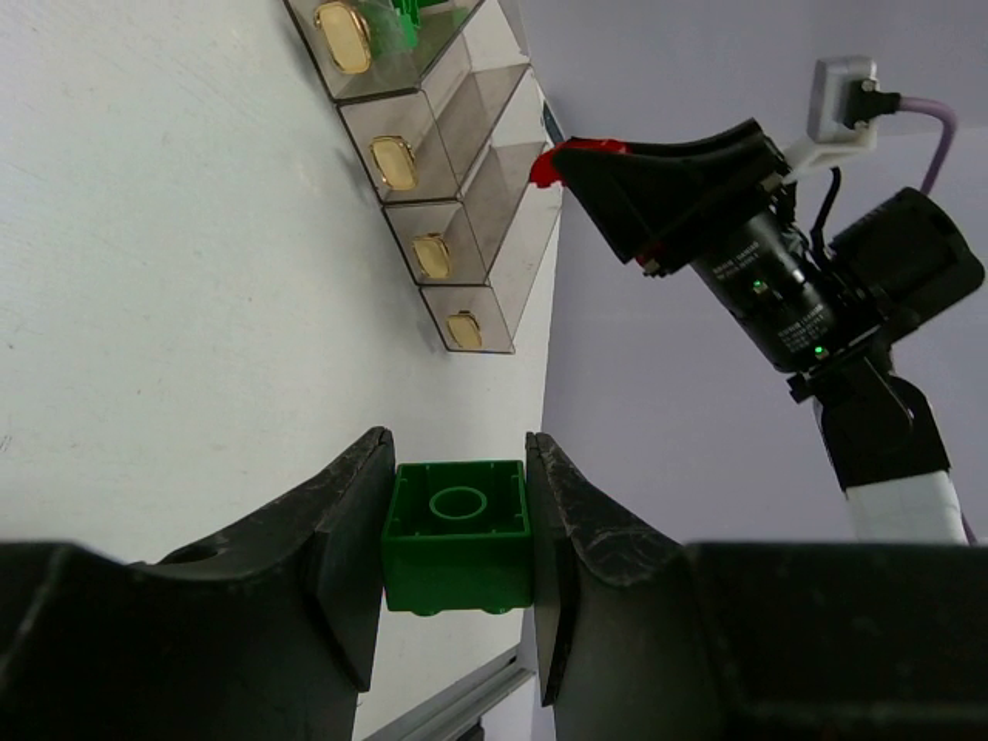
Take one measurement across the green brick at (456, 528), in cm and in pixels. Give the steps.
True size ≈ 3.3 cm
Edge pixels: (455, 462), (458, 609)
Apparent size = √((458 − 455)² + (609 − 462)²) = 147 px
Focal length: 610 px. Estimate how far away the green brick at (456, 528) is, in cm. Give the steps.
Distance from the camera = focal length × true size / apparent size = 610 × 3.3 / 147 = 13.7 cm
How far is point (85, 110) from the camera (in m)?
0.250
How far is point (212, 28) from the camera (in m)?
0.306
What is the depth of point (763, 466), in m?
0.757
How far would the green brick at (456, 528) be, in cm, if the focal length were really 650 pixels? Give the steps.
Distance from the camera = focal length × true size / apparent size = 650 × 3.3 / 147 = 14.6 cm
